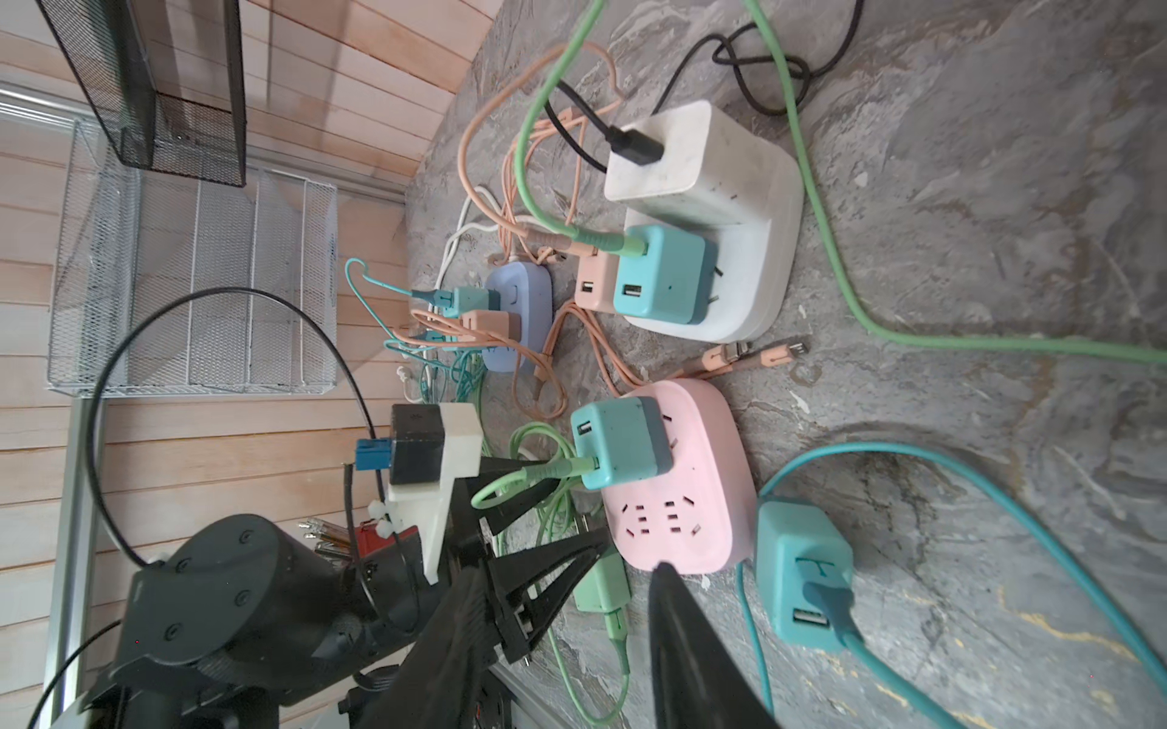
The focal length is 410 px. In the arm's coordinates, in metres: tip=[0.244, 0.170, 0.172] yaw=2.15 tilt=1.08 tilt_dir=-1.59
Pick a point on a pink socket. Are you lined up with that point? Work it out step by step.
Pink socket: pixel (688, 499)
Going straight down, the gripper lands at: (849, 486)
Offset right in the picture ≈ -0.061 m
Offset up in the picture ≈ -0.014 m
Picture right, in the arm's axes = (cos(yaw), sin(yaw)) = (cos(2.15), sin(2.15)) = (-0.547, 0.837)
Picture up, in the arm's axes = (-sin(yaw), cos(yaw)) = (-0.837, -0.547)
Move = offset right × picture right + offset up × picture up = -0.061 × (-0.547, 0.837) + (-0.014) × (-0.837, -0.547) = (0.045, -0.043) m
Goal = tip + move = (0.244, 0.170) + (0.045, -0.043) = (0.289, 0.127) m
Distance to move = √(0.045² + (-0.043)²) = 0.062 m
Lined up (within 0.02 m)? 0.062 ≥ 0.02, so no
